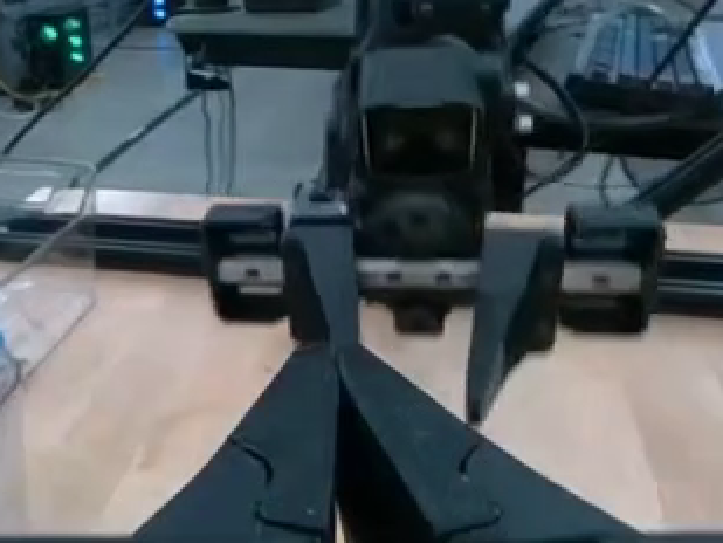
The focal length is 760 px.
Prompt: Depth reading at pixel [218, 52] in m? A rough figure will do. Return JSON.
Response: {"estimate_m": 0.99}

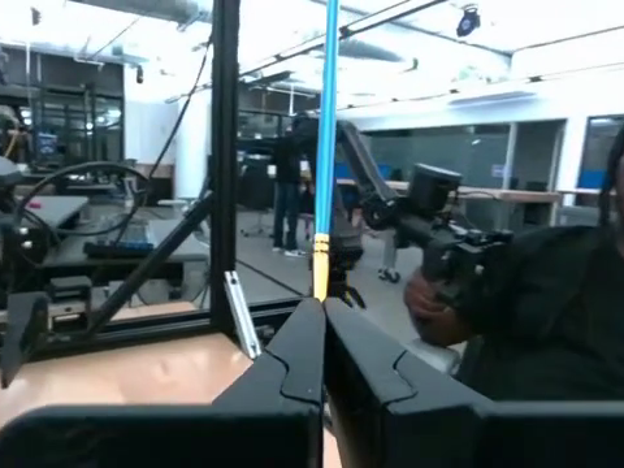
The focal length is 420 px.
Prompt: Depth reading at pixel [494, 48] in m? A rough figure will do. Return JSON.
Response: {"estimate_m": 5.32}

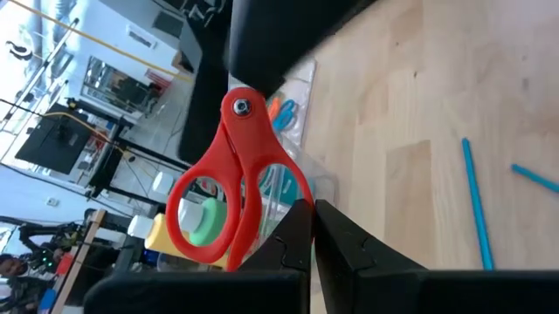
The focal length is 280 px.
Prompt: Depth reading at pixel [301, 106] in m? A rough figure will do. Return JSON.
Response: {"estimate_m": 0.50}

